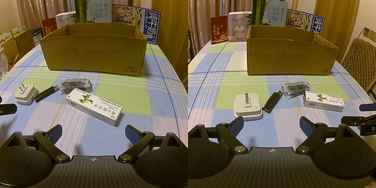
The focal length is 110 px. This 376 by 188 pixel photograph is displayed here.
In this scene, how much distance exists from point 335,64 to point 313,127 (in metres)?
0.573

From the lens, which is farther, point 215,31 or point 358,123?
point 215,31

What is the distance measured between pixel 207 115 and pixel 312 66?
0.377 m

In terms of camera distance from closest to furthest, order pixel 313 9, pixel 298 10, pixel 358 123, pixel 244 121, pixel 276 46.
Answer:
pixel 358 123
pixel 244 121
pixel 276 46
pixel 313 9
pixel 298 10

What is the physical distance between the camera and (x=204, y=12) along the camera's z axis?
0.838 meters

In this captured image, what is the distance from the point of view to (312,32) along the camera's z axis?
1.584 feet

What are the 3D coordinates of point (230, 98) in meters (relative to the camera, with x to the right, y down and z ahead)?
(-0.139, 0.012, 0.269)

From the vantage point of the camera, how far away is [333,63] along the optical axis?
0.397 metres

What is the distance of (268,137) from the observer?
0.212m

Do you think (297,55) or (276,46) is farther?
(297,55)

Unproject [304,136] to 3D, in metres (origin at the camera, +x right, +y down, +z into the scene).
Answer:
(0.052, 0.095, 0.228)

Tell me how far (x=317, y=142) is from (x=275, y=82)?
0.295 meters

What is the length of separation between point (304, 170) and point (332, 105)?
271mm

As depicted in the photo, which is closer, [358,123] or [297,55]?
[358,123]

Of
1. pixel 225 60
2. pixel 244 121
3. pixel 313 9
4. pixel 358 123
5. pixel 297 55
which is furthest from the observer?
pixel 313 9

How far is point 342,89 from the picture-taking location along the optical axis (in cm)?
39.2

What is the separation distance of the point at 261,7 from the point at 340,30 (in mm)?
756

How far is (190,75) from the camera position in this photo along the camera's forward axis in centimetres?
29.8

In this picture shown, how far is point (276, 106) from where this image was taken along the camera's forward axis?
0.278 metres

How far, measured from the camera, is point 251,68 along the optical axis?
0.338 metres

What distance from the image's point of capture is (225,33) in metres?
0.507

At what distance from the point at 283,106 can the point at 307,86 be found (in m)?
0.098

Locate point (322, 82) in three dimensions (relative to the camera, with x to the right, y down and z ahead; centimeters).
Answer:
(15.8, -4.4, 39.9)
